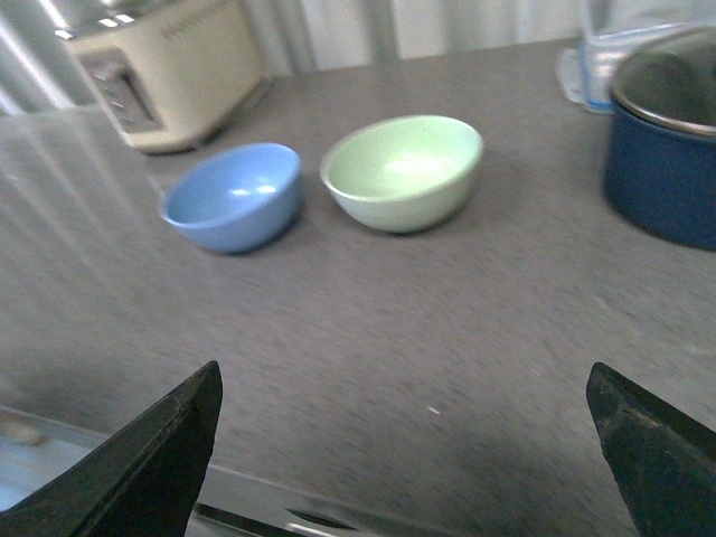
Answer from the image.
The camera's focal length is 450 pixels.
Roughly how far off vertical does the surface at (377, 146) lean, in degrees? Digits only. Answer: 18
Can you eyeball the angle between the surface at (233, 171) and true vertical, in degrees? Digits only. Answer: 21
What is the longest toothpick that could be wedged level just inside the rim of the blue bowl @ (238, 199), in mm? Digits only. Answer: 128
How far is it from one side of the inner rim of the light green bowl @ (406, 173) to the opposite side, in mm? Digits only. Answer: 125
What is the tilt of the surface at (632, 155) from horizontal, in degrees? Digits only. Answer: 87
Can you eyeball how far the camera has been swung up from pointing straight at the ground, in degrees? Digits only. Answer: 50
